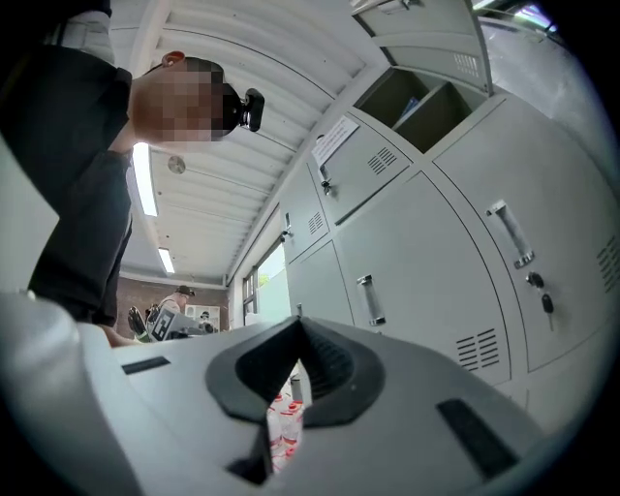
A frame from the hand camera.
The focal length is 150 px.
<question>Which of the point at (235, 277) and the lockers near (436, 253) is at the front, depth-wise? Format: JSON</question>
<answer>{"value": "lockers near (436, 253)"}</answer>
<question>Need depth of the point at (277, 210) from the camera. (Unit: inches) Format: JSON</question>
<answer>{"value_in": 82.0}</answer>
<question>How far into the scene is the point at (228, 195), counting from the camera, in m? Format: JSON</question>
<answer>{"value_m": 1.992}</answer>
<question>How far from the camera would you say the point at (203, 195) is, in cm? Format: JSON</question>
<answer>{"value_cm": 185.9}</answer>
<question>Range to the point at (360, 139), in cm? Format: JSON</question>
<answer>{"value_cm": 39.9}</answer>
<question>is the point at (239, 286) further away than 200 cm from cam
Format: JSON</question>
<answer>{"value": true}</answer>
